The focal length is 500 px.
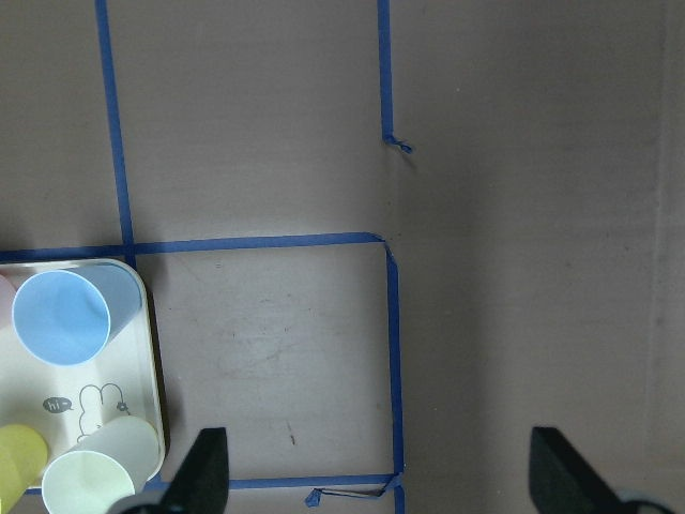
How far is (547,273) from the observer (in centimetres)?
45.2

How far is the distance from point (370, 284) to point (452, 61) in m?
0.21

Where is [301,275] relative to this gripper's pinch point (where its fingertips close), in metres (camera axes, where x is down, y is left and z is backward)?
(-0.042, 0.053, -0.295)

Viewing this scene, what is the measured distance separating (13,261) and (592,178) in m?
0.53

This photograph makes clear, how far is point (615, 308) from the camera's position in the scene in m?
0.46

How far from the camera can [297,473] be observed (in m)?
0.49

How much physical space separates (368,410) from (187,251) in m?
0.23

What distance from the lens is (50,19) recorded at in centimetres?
42.4

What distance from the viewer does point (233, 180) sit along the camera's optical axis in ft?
1.45

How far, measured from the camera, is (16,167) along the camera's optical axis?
0.44 metres

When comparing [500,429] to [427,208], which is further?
[500,429]

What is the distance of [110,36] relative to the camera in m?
0.42

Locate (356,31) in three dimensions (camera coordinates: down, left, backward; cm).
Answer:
(-19.3, -1.0, -42.2)

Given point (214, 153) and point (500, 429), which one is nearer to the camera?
point (214, 153)

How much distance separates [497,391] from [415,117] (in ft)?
0.87

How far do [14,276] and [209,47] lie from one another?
0.907 ft

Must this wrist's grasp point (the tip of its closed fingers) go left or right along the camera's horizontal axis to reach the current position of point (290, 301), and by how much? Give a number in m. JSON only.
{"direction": "left", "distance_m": 0.063}

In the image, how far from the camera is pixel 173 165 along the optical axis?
0.44 m

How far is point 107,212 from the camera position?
0.45 meters

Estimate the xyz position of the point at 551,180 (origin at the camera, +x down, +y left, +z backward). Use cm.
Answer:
(-7.0, -18.3, -43.9)

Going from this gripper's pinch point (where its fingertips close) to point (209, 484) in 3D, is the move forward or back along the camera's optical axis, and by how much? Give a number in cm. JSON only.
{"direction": "back", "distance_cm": 3.5}

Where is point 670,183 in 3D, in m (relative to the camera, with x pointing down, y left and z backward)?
(-0.067, -0.288, -0.439)

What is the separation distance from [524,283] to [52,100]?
45.1cm

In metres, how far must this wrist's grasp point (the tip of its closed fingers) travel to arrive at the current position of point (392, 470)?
0.36
